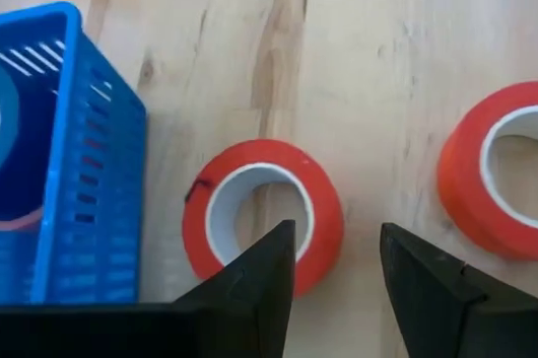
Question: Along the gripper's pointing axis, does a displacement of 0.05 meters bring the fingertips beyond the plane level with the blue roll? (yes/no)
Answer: yes

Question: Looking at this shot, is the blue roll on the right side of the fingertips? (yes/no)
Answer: no

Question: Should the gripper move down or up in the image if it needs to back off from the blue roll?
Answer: down

